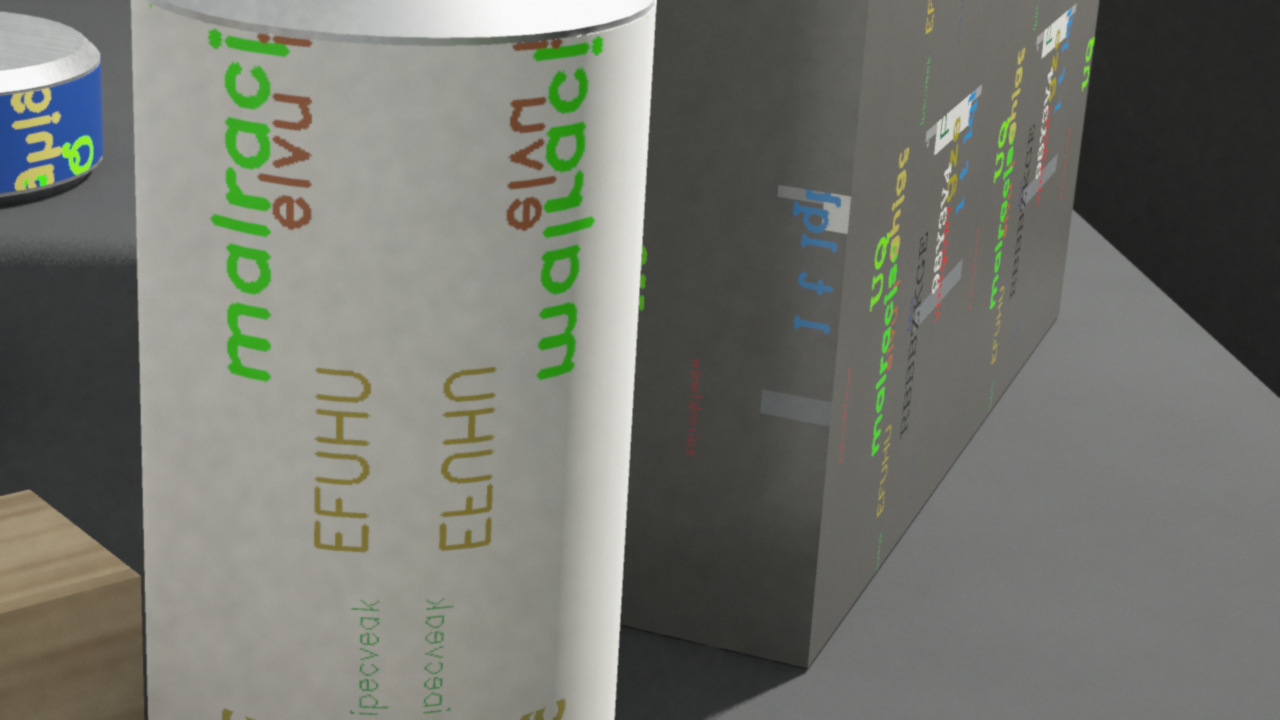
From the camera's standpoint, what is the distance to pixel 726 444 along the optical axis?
0.36 meters

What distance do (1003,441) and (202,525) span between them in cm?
22.2

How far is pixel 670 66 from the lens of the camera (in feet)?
1.13

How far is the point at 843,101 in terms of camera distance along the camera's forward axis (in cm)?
33.7

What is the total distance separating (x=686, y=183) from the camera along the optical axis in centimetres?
35.0

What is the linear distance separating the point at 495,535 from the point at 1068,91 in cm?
25.6

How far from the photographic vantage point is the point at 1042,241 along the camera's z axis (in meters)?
0.50

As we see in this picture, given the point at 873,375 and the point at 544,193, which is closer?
the point at 544,193

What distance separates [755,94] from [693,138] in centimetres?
1.3

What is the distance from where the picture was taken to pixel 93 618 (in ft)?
1.08

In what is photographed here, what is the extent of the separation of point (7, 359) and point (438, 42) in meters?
0.25

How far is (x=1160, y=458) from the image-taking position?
463mm

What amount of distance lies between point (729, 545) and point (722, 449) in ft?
0.05

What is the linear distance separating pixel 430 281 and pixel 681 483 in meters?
0.11

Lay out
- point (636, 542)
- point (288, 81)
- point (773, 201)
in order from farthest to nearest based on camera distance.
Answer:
point (636, 542) > point (773, 201) > point (288, 81)

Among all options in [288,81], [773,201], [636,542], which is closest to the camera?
[288,81]

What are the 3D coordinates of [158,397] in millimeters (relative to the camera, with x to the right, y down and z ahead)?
(-61, 5, 290)

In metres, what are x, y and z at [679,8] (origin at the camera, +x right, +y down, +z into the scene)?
(0.006, -0.053, 0.342)

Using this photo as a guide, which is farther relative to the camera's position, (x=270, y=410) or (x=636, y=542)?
(x=636, y=542)

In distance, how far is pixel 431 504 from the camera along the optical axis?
0.917 feet

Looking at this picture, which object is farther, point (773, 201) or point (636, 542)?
point (636, 542)

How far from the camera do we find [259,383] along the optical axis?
27.6cm

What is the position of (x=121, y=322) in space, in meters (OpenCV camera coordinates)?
(-0.115, -0.008, 0.504)
